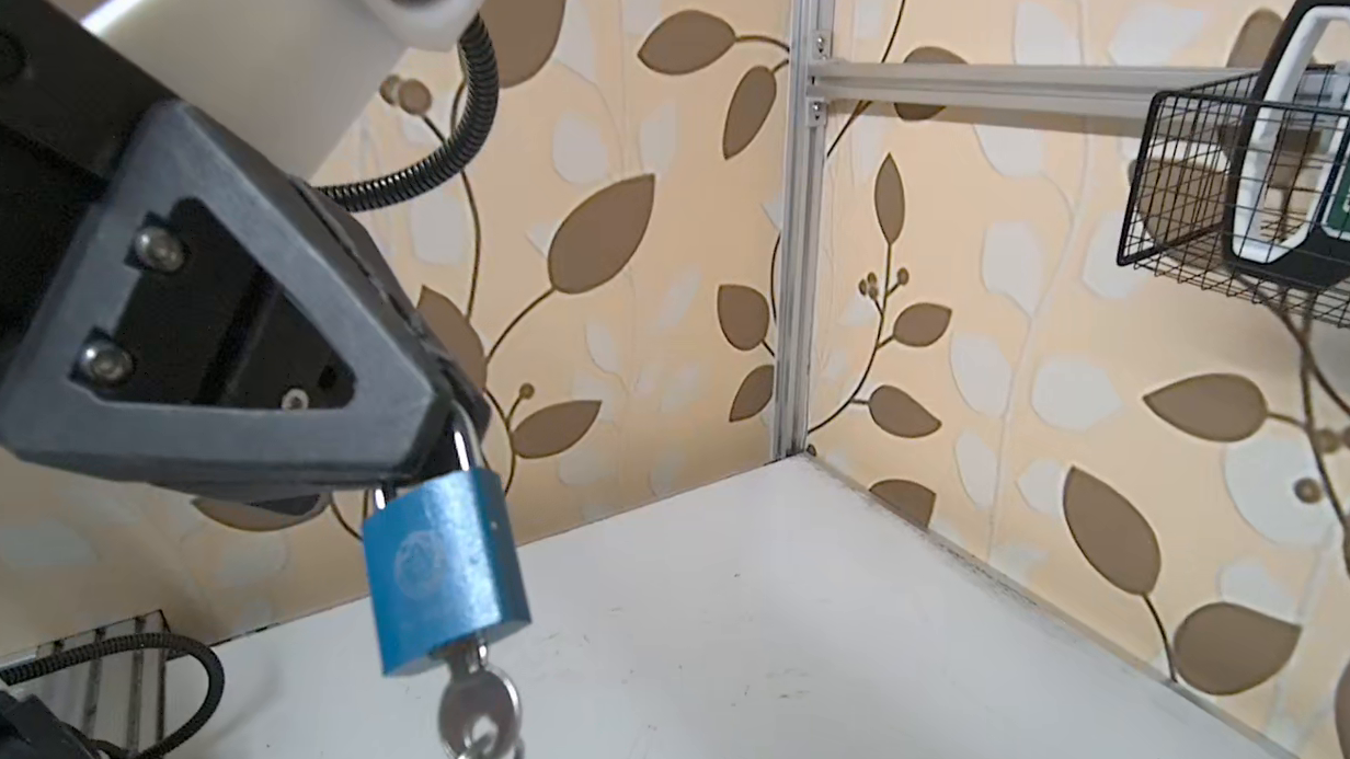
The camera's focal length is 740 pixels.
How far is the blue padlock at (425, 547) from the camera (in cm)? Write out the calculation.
True span ≈ 2.4 cm
Opposite edges: (366, 560), (511, 529)
Span in the image = √((511 − 366)² + (560 − 529)²) = 148 px
Distance = focal length × true span ÷ span in the image = 740 × 2.4 ÷ 148 = 12.0 cm
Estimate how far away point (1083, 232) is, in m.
0.621
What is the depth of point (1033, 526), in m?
0.724
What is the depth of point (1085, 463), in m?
0.664
